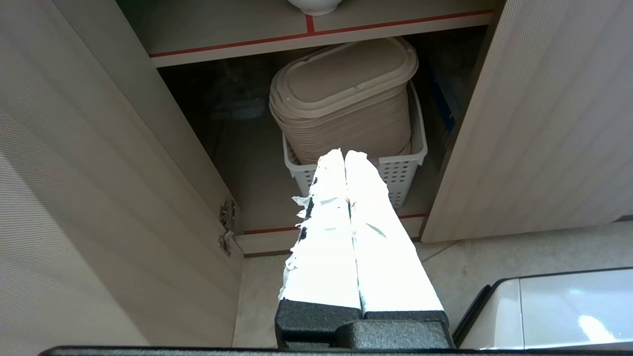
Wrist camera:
From where the picture was taken, point column 63, row 131 is about 0.297 m away.
Point column 551, row 54 has a depth from the camera of 0.330 m.
From the viewpoint of this photo, point column 435, row 150 is 0.763 m away.
Measured from the camera, the closer of point column 232, row 222 and point column 201, row 340 is point column 201, row 340.
Point column 252, row 36 sits 0.444 m from the camera.
The distance from the camera to point column 608, row 284 comes out to 0.439 m.
The vector from point column 201, row 340 to point column 608, row 284 has a length of 0.615 m.
